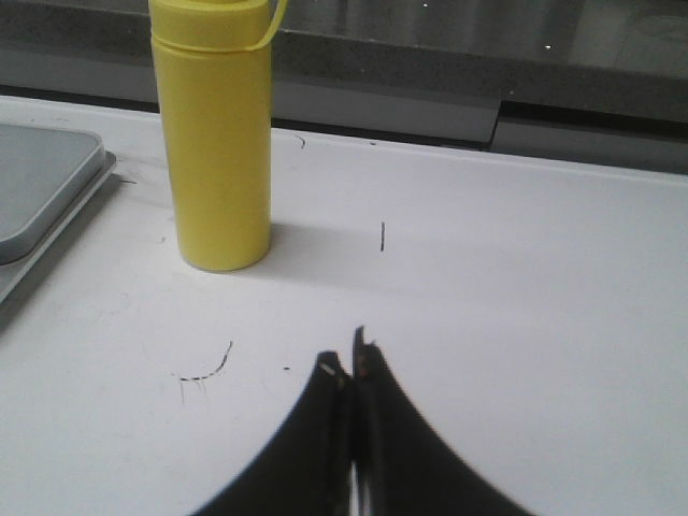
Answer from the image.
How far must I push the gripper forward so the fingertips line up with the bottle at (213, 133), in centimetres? Approximately 19.0 centimeters.
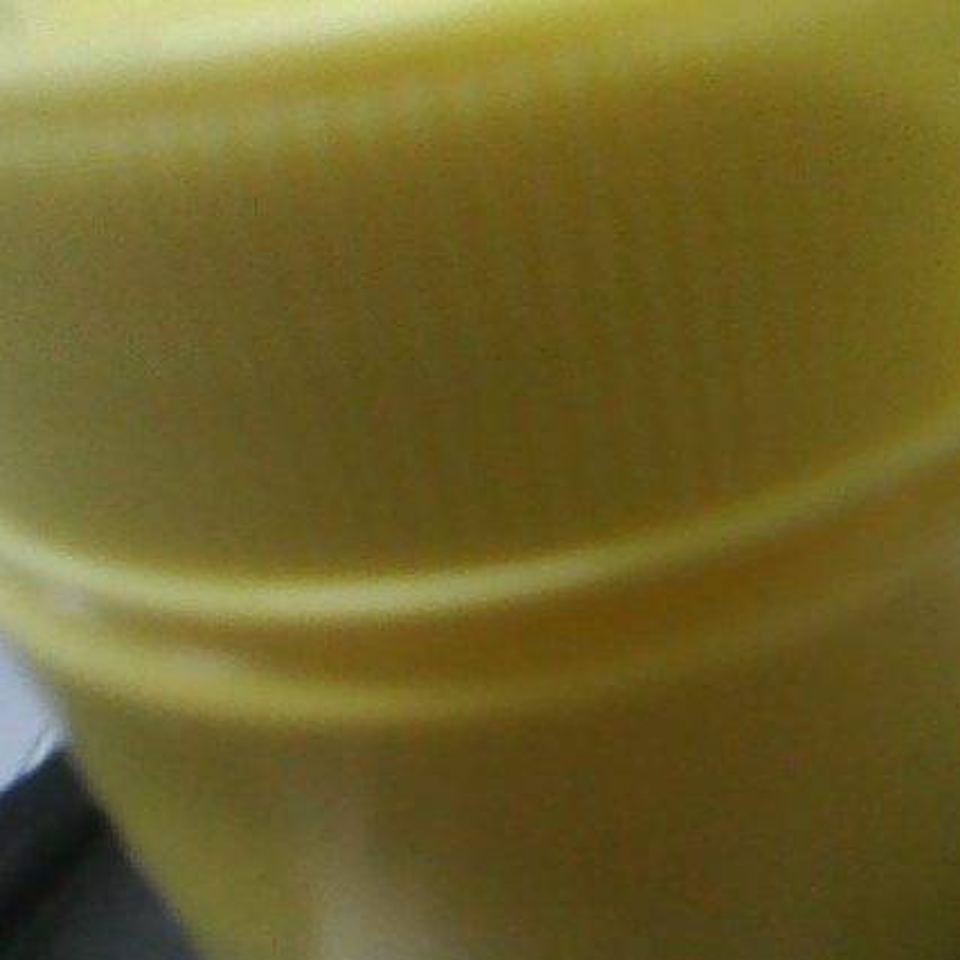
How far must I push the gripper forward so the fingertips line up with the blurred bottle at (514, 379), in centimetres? Approximately 8.9 centimeters.
